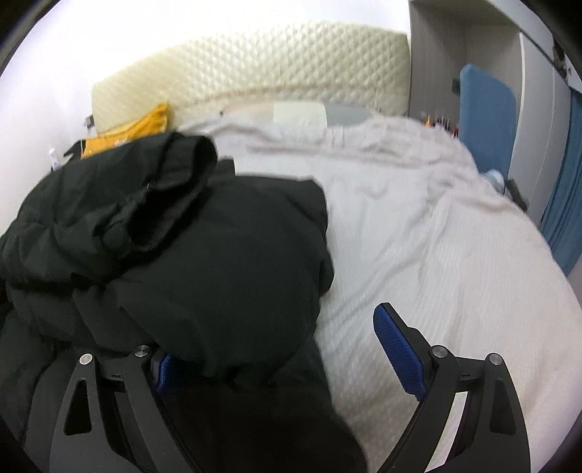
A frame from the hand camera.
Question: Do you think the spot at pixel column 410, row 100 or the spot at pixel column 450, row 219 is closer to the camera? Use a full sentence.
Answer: Of the two, the spot at pixel column 410, row 100 and the spot at pixel column 450, row 219, the one nearest the camera is the spot at pixel column 450, row 219.

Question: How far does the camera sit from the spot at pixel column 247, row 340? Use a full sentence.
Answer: Along the camera's viewing axis, the spot at pixel column 247, row 340 is 9.4 centimetres out.

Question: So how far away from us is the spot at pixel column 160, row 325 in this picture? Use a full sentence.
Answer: Judging by eye, the spot at pixel column 160, row 325 is 7.2 centimetres from the camera.

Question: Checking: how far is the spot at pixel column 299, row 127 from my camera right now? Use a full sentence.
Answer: In camera coordinates, the spot at pixel column 299, row 127 has a depth of 51.9 centimetres.

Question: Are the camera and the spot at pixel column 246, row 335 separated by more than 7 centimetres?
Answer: yes

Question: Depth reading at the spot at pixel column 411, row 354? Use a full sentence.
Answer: The range from the camera to the spot at pixel column 411, row 354 is 6.7 centimetres.

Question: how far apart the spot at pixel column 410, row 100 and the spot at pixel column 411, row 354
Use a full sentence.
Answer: A straight line from the spot at pixel column 410, row 100 to the spot at pixel column 411, row 354 would be 122.1 centimetres long.

